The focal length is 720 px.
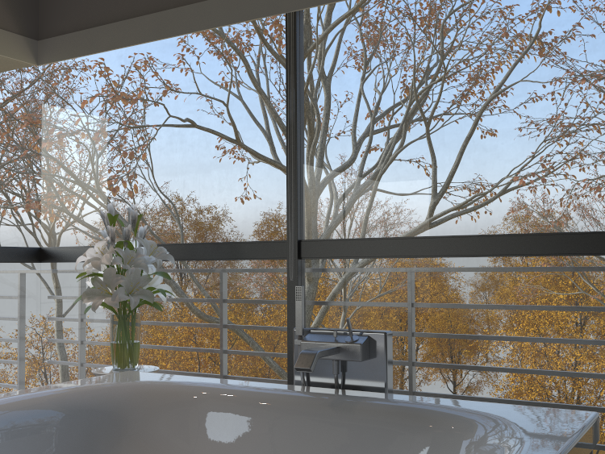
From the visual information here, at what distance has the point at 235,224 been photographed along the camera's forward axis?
5643 millimetres

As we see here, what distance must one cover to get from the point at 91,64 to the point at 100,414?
4991mm

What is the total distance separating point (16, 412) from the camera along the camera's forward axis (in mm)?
2474

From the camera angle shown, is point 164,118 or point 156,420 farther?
point 164,118

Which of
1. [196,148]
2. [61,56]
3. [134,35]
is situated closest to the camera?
[134,35]

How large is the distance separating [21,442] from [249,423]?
0.77 meters

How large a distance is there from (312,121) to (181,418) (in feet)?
45.2

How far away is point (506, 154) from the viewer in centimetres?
464

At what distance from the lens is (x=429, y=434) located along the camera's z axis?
2.21 metres

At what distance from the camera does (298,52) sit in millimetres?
3472

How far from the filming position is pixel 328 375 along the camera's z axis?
8.85 ft

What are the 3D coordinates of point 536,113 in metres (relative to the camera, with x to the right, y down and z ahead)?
(1.52, -0.74, 4.63)

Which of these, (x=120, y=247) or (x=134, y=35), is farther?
(x=134, y=35)

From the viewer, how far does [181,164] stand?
599 cm

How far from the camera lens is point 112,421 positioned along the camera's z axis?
270 centimetres

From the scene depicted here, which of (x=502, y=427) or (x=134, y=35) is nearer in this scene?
(x=502, y=427)

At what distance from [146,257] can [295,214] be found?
723mm

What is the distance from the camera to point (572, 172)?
175 inches

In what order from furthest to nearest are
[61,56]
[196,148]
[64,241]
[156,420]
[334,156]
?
[64,241] > [196,148] > [334,156] > [61,56] > [156,420]

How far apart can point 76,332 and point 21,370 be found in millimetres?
2718

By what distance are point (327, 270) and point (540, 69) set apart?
2818mm

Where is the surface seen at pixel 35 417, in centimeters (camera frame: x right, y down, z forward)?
(-93, 67, 252)

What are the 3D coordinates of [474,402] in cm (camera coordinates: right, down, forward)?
(56, 58, 232)
